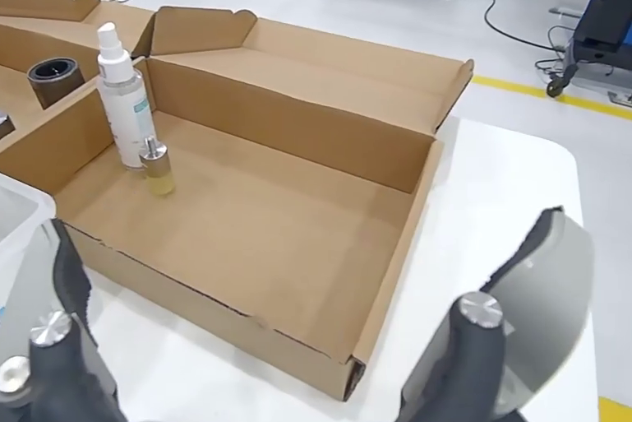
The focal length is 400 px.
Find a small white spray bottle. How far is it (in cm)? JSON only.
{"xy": [121, 85], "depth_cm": 34.1}
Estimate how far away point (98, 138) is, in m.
0.417
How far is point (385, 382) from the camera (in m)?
0.266
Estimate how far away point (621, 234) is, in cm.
113.0
